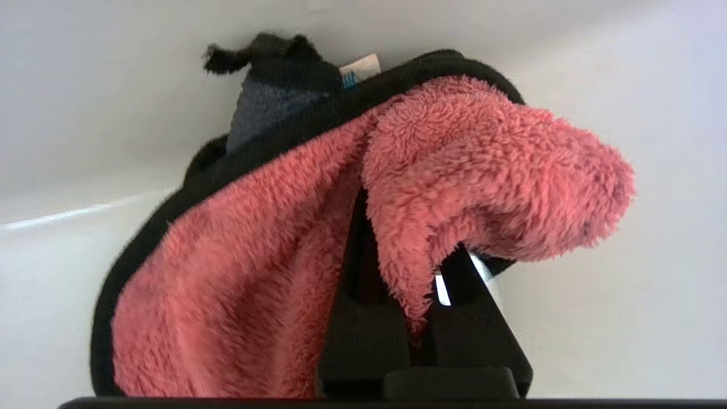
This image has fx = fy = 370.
- If I'm looking through this camera, how far away is the spot at pixel (x=75, y=242)?
- 15 centimeters.
- If I'm looking through this camera, how far away is the spot at pixel (x=99, y=222)?
- 15 centimeters.
- If I'm looking through this camera, how far away is the spot at pixel (x=48, y=257)?
- 15 centimeters.
- Find the real distance, not the image one, between the spot at pixel (x=48, y=257) and the spot at pixel (x=99, y=222).
- 3 centimeters.
